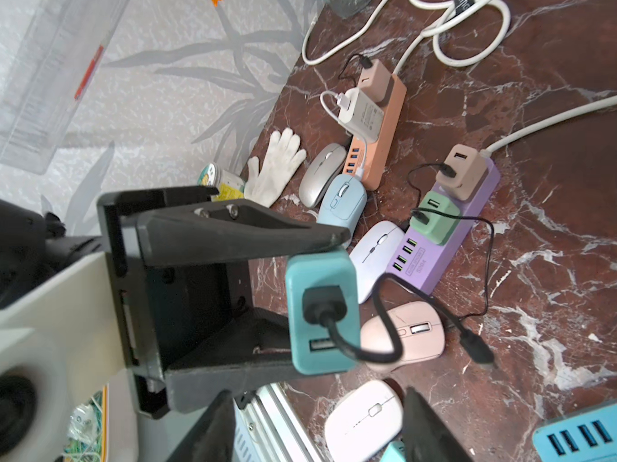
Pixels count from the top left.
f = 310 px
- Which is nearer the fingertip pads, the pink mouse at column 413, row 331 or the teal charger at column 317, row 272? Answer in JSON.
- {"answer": "teal charger"}
